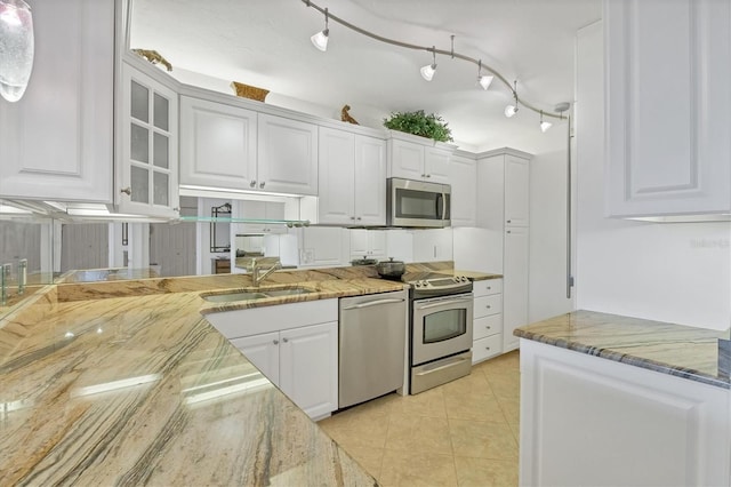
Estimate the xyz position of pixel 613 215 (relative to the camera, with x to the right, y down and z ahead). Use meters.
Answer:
(1.00, -0.11, 1.35)

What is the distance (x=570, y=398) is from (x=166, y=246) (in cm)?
246

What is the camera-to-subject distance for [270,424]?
0.65m

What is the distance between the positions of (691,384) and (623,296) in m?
0.75

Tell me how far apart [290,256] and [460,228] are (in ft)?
6.91

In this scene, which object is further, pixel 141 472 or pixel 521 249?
pixel 521 249

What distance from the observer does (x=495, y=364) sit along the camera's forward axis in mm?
3473

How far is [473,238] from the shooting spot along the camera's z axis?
3.88 meters

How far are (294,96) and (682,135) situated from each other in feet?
8.58

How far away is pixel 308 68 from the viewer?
246 centimetres

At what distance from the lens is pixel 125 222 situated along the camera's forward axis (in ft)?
6.98

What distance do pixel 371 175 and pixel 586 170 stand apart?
5.30 ft

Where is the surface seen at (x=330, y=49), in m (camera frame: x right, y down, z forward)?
(-0.23, -1.28, 2.23)

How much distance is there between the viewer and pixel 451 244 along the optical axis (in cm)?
402

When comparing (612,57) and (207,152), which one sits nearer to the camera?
(612,57)

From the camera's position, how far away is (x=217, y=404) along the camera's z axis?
0.73m

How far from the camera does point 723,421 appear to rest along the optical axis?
103 centimetres

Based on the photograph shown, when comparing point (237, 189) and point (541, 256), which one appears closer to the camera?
point (237, 189)

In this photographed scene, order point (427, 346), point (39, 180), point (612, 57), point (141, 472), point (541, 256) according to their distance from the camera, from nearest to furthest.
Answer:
point (141, 472) → point (39, 180) → point (612, 57) → point (427, 346) → point (541, 256)

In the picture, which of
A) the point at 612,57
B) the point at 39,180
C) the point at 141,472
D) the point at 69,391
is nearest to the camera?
the point at 141,472

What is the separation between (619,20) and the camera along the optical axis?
133cm

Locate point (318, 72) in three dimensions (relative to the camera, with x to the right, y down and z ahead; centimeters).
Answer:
(-35, -127, 252)

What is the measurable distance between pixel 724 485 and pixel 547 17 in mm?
2164
